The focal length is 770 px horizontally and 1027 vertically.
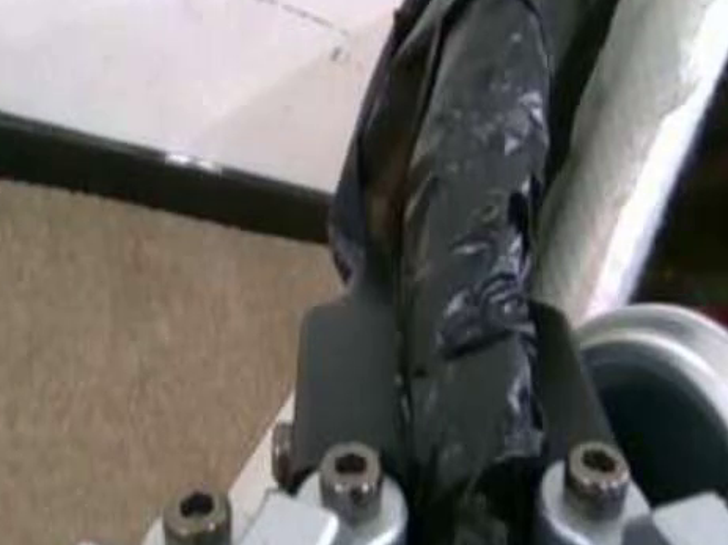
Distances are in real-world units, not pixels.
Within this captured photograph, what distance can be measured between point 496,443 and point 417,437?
0.010m

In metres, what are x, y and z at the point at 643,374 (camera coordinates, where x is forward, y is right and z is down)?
(0.119, 0.043, 0.012)

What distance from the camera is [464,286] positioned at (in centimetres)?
9.9

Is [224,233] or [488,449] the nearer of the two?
[488,449]

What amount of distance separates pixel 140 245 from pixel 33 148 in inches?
4.30

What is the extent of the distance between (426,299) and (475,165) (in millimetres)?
16

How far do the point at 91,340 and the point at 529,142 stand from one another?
56.4cm

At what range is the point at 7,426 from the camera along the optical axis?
0.545 m

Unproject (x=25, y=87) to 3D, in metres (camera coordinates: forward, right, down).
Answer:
(0.594, -0.265, -0.109)

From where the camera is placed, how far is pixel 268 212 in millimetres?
761

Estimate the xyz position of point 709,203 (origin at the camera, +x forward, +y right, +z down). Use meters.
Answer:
(0.201, 0.090, -0.014)

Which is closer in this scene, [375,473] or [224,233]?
[375,473]

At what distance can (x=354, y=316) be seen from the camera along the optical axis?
0.114m

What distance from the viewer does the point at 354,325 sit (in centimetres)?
11.3

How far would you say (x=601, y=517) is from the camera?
3.36 inches

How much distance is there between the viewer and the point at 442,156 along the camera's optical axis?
0.109 meters

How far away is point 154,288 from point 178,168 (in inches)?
3.32

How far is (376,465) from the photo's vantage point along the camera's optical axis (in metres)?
0.091

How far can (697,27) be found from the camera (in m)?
0.117
